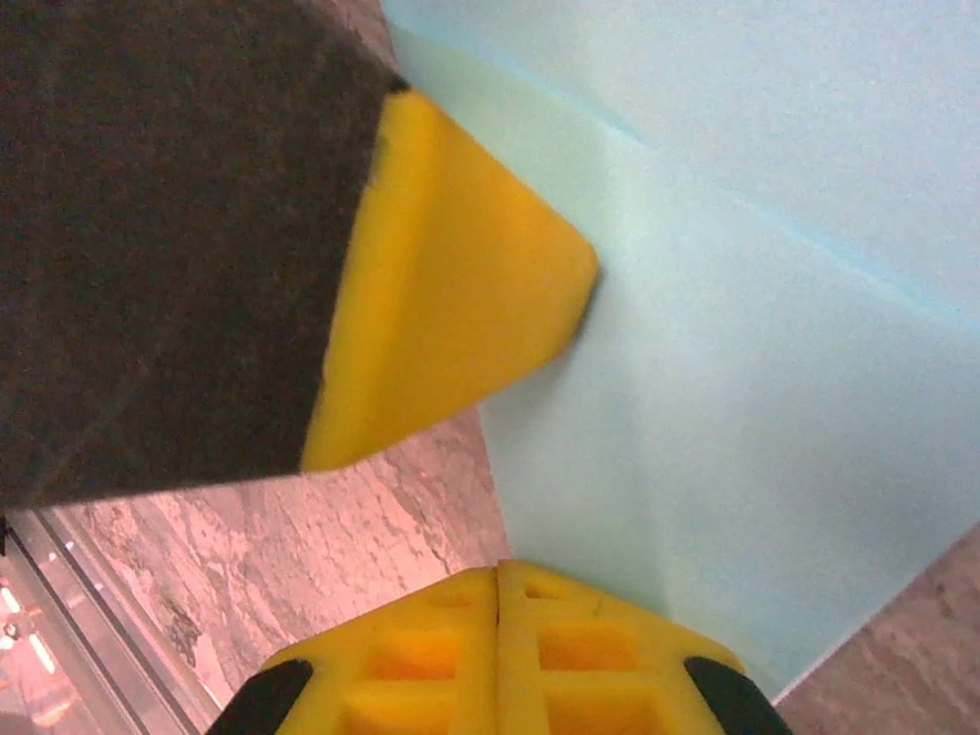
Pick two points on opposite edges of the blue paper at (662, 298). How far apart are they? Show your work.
Physical size ≈ 6.6 cm
Edge pixels: (521, 554), (751, 138)
Size in pixels = √((751 - 521)² + (554 - 138)²) = 475 px
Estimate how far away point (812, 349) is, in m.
0.066
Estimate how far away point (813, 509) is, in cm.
6.8
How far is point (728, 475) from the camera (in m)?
0.073
